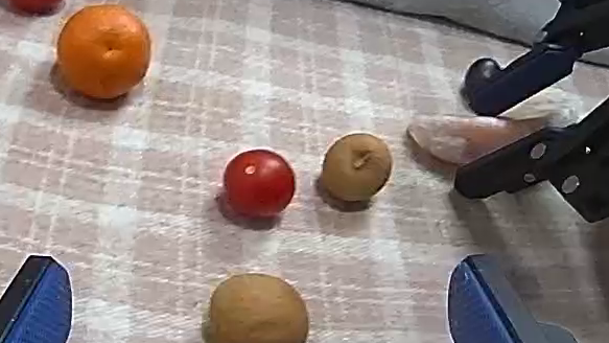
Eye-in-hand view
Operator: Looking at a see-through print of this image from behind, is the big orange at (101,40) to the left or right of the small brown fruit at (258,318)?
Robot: Right.
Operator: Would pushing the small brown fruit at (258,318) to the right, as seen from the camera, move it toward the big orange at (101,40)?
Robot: No.
